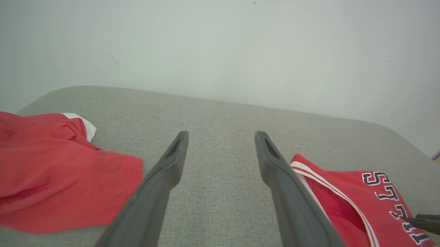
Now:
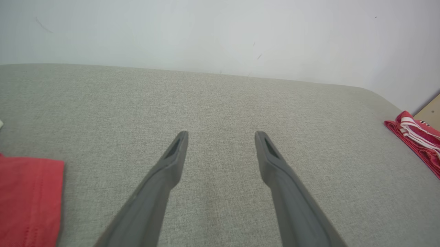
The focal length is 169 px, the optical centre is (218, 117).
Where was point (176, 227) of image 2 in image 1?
[215, 212]
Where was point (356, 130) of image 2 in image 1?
[363, 161]
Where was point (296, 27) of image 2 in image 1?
[314, 67]
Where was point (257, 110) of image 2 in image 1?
[276, 136]
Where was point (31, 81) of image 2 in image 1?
[109, 101]
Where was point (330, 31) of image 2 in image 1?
[346, 71]
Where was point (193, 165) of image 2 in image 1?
[226, 172]
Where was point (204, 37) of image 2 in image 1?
[234, 72]
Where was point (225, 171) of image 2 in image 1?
[250, 179]
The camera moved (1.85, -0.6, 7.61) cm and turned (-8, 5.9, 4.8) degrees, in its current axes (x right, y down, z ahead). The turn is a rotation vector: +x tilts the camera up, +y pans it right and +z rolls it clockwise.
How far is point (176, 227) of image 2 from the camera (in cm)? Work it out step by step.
In image 1: (215, 212)
Lens distortion: small
With the camera's turn undone = (215, 212) rotated by (8, -5.9, -4.8) degrees = (205, 184)
Parallax in y = 184 − 227 = -43 px
Pixels from centre = 184 − 117 = 67 px
Depth = (focal length × move down − pixels from centre × move ahead) ÷ parallax = (169 × (-0.6) − 67 × 7.61) ÷ (-43) = (-101.4 − 509.87) ÷ (-43) = -611.27 ÷ (-43) = 14.2 cm
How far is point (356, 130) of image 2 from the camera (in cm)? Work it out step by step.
In image 1: (363, 161)
Lens distortion: too large to triangulate
Estimated depth ≈ 29.8 cm
